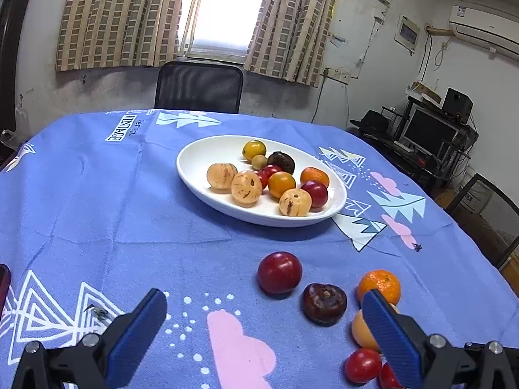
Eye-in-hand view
To wedge a folded napkin into the gap between the dark brown fruit @ (x=324, y=303) and the monitor, which side of the monitor should it go against, from the camera's view: right or left? -> left
From the viewpoint of someone looking back toward the camera, is the monitor left of the dark brown fruit @ (x=324, y=303)? -> yes
Is it true that the dark brown fruit @ (x=324, y=303) is closer to the camera than the monitor? -> yes
If y counts upward from the bottom of the image, does max(y of the monitor, y of the dark brown fruit @ (x=324, y=303)) equal the y of the monitor? -> yes
